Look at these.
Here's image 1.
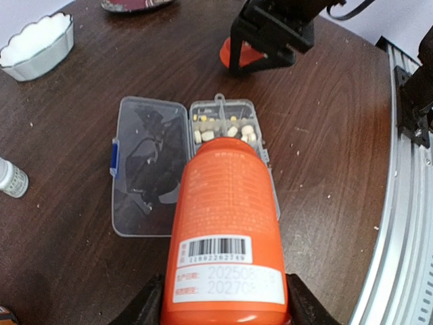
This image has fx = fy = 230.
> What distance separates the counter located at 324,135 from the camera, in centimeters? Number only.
24.2
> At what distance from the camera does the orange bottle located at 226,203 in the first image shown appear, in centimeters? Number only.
8.7
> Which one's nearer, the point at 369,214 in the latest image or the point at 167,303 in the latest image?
point at 167,303 in the latest image
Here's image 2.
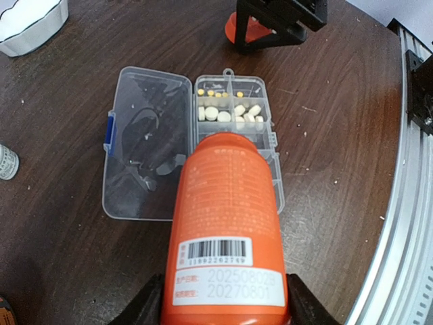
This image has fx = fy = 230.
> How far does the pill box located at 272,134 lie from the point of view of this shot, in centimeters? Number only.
18.7
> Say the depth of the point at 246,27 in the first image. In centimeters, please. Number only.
16.7
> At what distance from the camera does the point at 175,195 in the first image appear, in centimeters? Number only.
19.6
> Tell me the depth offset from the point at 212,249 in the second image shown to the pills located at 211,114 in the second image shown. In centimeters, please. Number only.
11.9
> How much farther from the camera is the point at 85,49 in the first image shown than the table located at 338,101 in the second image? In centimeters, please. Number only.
4.4
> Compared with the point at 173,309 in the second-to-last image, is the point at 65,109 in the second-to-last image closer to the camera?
No
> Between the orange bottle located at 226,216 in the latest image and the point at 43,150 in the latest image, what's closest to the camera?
orange bottle located at 226,216 in the latest image
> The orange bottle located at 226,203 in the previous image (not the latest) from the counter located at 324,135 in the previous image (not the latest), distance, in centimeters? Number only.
20.1
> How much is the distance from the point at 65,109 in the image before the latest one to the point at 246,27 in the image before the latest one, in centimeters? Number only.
22.2
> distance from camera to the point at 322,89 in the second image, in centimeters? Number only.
23.3
